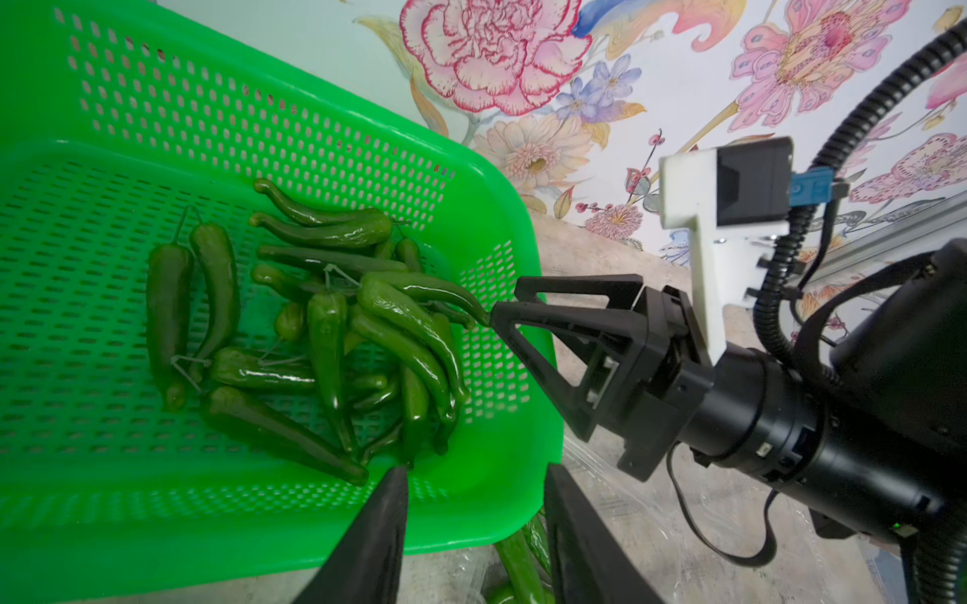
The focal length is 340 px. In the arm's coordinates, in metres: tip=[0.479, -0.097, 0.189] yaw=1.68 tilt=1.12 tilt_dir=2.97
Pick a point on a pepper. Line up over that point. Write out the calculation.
Pepper: pixel (236, 413)
Spot straight below the gripper: (353, 512)
Error right in the image ≈ -0.076 m
Error up in the image ≈ 0.043 m
Image right, in the arm's axes = (cos(yaw), sin(yaw)) = (cos(1.68), sin(1.68)) = (-0.109, 0.994)
Image up, in the arm's axes = (-sin(yaw), cos(yaw)) = (-0.994, -0.109)
Move = error right × image right + error up × image up = -0.076 × (-0.109, 0.994) + 0.043 × (-0.994, -0.109) = (-0.034, -0.080) m
New position = tip + move = (0.479, -0.097) + (-0.034, -0.080) = (0.445, -0.177) m
Distance to move = √((-0.034)² + (-0.080)²) = 0.087 m
Lined up before moving (within 0.02 m)? 0.087 ≥ 0.02, so no
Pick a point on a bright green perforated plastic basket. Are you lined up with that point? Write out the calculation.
Bright green perforated plastic basket: pixel (149, 114)
Spot straight below the gripper: (353, 512)
Error right in the image ≈ -0.181 m
Error up in the image ≈ 0.209 m
Image right, in the arm's axes = (cos(yaw), sin(yaw)) = (cos(1.68), sin(1.68)) = (-0.109, 0.994)
Image up, in the arm's axes = (-sin(yaw), cos(yaw)) = (-0.994, -0.109)
Move = error right × image right + error up × image up = -0.181 × (-0.109, 0.994) + 0.209 × (-0.994, -0.109) = (-0.188, -0.203) m
New position = tip + move = (0.479, -0.097) + (-0.188, -0.203) = (0.291, -0.300) m
Distance to move = √((-0.188)² + (-0.203)²) = 0.277 m
Lined up (within 0.02 m)? 0.277 ≥ 0.02, so no
